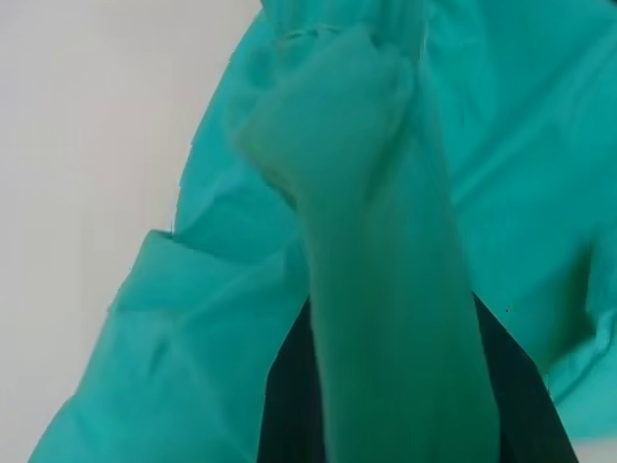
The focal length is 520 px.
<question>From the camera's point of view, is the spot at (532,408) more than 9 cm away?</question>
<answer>no</answer>
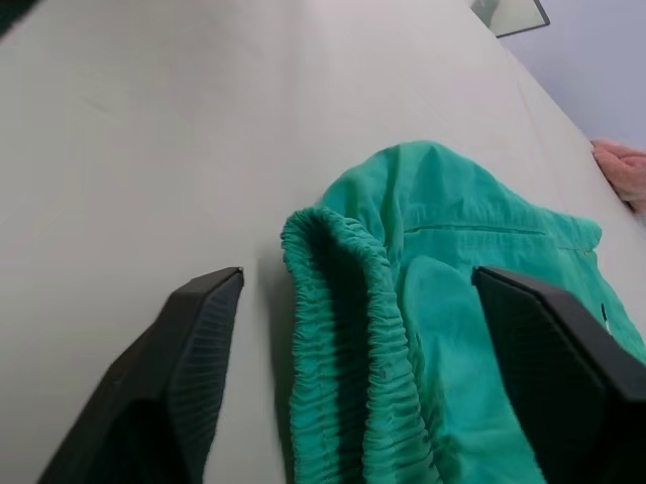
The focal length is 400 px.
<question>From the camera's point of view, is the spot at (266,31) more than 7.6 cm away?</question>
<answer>yes</answer>
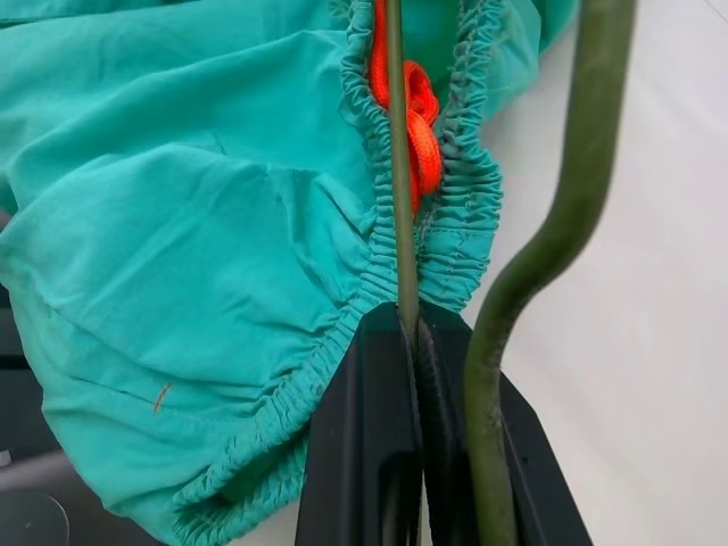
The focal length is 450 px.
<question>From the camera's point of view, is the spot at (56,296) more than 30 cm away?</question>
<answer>no</answer>
